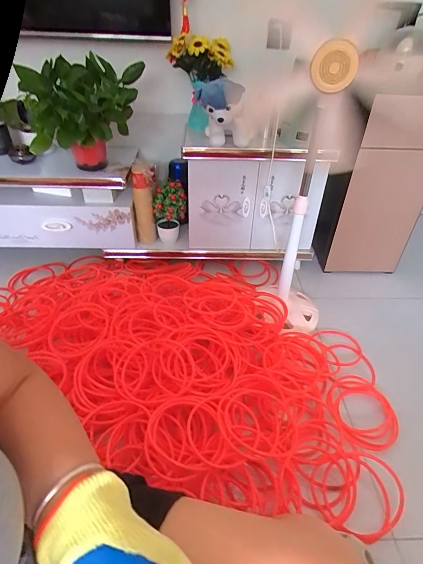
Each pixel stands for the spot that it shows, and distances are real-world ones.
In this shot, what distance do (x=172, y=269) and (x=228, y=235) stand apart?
0.277 m

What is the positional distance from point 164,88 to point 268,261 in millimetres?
762

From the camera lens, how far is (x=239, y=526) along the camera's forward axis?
0.346 metres

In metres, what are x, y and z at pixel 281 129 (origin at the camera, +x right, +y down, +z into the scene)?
(0.232, -0.506, 1.140)

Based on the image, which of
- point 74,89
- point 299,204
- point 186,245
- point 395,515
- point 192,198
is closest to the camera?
point 395,515

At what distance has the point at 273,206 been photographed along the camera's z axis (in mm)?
1273

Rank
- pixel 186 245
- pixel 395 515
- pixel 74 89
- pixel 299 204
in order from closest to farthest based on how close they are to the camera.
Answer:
pixel 395 515 → pixel 299 204 → pixel 74 89 → pixel 186 245

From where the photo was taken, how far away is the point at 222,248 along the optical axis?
136.1 centimetres

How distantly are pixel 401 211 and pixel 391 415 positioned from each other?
0.583 meters

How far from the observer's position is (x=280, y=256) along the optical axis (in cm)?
135.5

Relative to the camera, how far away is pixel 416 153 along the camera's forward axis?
1119 millimetres

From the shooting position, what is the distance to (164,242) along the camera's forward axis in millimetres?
1405

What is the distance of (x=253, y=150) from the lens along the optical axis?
3.673ft

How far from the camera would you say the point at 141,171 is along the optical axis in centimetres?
123.1

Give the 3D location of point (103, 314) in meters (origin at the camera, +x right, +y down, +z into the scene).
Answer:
(-0.322, 0.097, 1.025)

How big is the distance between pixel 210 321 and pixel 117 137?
920 millimetres

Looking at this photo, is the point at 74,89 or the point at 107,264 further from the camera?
the point at 107,264

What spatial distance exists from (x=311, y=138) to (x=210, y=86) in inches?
13.25

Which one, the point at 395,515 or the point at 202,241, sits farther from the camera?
the point at 202,241

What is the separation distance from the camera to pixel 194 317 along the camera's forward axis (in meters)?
1.009

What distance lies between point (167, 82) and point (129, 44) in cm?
17.0

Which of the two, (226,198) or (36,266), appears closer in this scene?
(226,198)

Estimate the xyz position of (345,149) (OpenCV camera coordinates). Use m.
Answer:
(0.393, -0.386, 1.003)
